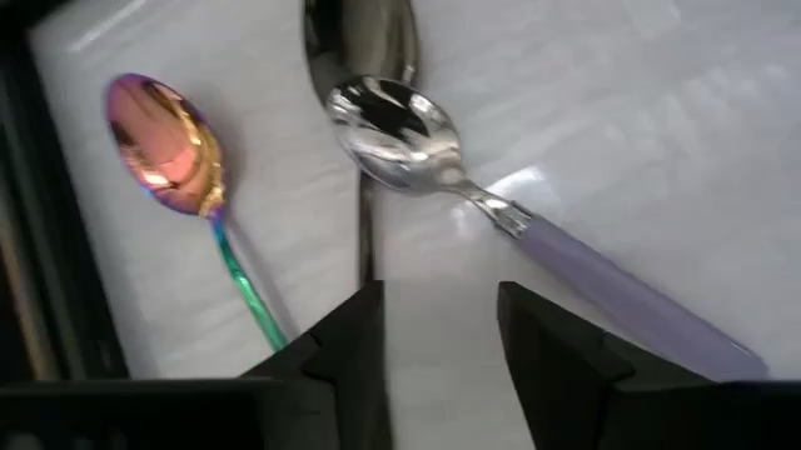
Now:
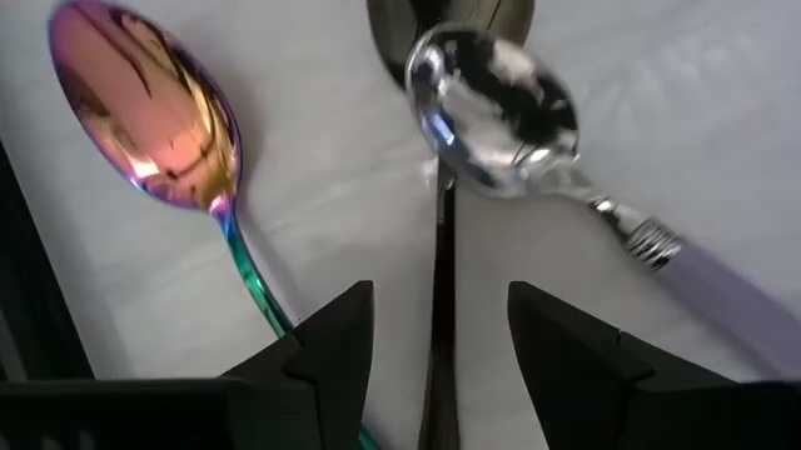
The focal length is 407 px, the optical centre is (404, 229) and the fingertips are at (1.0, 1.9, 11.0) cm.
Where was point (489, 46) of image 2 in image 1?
[383, 84]
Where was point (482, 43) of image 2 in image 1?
[377, 82]
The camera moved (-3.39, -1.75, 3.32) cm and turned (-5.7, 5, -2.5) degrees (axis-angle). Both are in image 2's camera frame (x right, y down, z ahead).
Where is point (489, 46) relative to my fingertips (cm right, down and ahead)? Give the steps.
In image 1: (383, 84)
Lens distortion: small
With the camera's turn undone = (383, 84) rotated by (5.7, -5, 2.5) degrees = (353, 34)
Disparity in x = 353 - 489 = -136 px
Pixels from centre = 353 - 404 = -51 px
Depth = (focal length × move right - pixels from centre × move ahead) / disparity = (407 × (-3.39) - (-51) × 3.32) / (-136) = (-1379.73 - (-169.32)) / (-136) = -1210.41 / (-136) = 8.9 cm
Right of the camera = (x - centre x) × depth / focal length = (489 - 404) × 8.9 / 407 = 1.9 cm
Down from the camera = (y - centre y) × depth / focal length = (46 - 229) × 8.9 / 407 = -4.0 cm
Offset = (right, down, depth) - fingertips = (1.9, -4.0, 8.9) - (1.0, 1.9, 11.0) = (0.9, -5.9, -2.1) cm
Is that point where the fingertips would close? no
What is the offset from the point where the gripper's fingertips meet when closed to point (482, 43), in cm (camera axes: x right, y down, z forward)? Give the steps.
In image 1: (377, 82)
Lens distortion: small
With the camera's turn undone = (377, 82) rotated by (5.7, -5, 2.5) degrees = (347, 31)
Disparity in x = 347 - 482 = -135 px
Pixels from centre = 347 - 404 = -57 px
Depth = (focal length × move right - pixels from centre × move ahead) / disparity = (407 × (-3.39) - (-57) × 3.32) / (-135) = (-1379.73 - (-189.24)) / (-135) = -1190.49 / (-135) = 8.8 cm
Right of the camera = (x - centre x) × depth / focal length = (482 - 404) × 8.8 / 407 = 1.7 cm
Down from the camera = (y - centre y) × depth / focal length = (43 - 229) × 8.8 / 407 = -4.0 cm
Offset = (right, down, depth) - fingertips = (1.7, -4.0, 8.8) - (1.0, 1.9, 11.0) = (0.7, -5.9, -2.2) cm
Is that point where the fingertips would close? no
